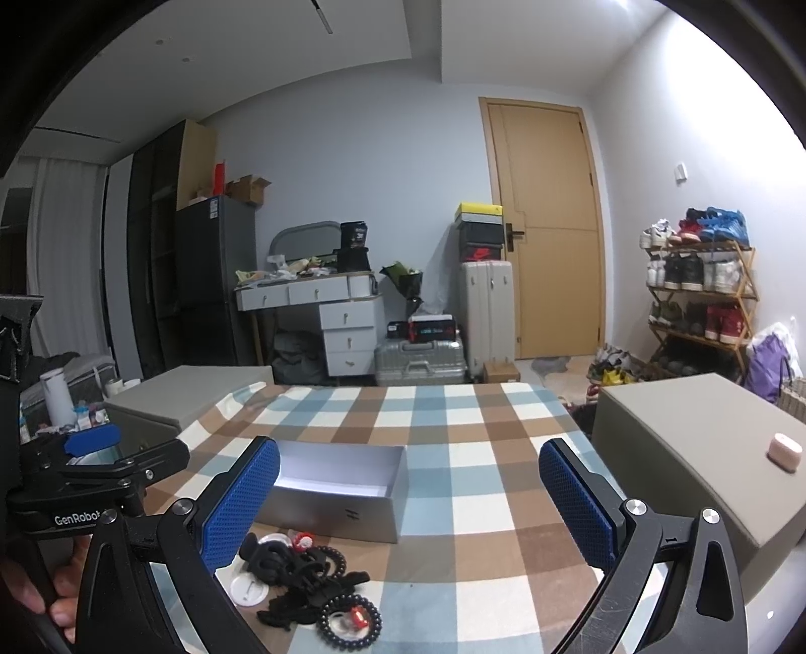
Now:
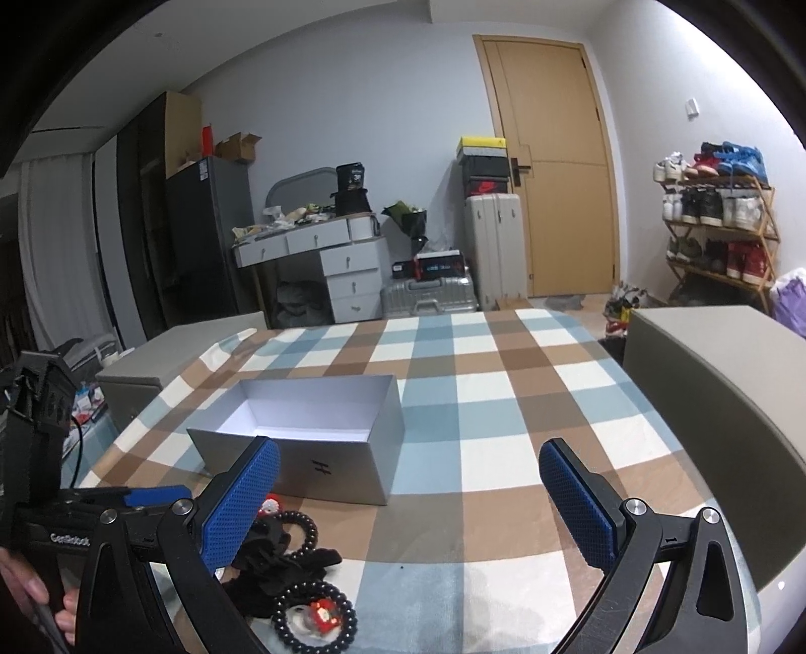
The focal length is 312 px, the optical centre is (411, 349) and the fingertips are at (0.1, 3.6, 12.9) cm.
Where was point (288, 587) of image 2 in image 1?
[331, 599]
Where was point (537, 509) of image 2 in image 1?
[510, 548]
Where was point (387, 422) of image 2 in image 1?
[399, 483]
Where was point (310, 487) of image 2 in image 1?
[336, 528]
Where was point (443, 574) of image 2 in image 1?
[442, 590]
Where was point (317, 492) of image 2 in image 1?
[341, 533]
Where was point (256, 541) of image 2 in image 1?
[310, 565]
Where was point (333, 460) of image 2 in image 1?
[361, 509]
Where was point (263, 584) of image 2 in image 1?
[310, 597]
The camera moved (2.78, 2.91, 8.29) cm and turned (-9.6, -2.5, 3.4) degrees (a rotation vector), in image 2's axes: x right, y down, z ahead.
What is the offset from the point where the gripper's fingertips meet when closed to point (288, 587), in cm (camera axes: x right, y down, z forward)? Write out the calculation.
In image 1: (331, 599)
Lens distortion: too large to triangulate
Depth by eye ≈ 13.4 cm
Right of the camera ≈ -7.3 cm
Down from the camera ≈ 14.2 cm
Offset = (right, down, depth) - fingertips = (-7.3, 14.2, 13.4) - (0.1, 3.6, 12.9) = (-7.4, 10.6, 0.5) cm
Between the fingers? no
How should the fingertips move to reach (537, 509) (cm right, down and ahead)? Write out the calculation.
In image 1: (510, 548)
Lens distortion: too large to triangulate
Depth by eye ≈ 18.8 cm
Right of the camera ≈ 9.0 cm
Down from the camera ≈ 11.4 cm
Offset = (right, down, depth) - fingertips = (9.0, 11.4, 18.8) - (0.1, 3.6, 12.9) = (8.9, 7.8, 5.9) cm
Between the fingers? no
